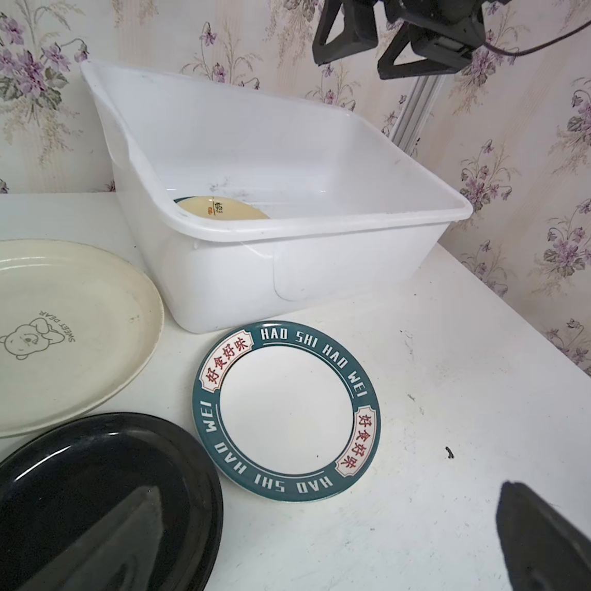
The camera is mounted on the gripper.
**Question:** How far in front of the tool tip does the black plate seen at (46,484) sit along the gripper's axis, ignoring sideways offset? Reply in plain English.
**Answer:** About 98 millimetres.

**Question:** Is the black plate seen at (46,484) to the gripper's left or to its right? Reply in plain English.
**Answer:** Left!

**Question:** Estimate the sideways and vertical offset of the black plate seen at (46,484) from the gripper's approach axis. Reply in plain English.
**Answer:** Shift 187 millimetres left and 115 millimetres down.

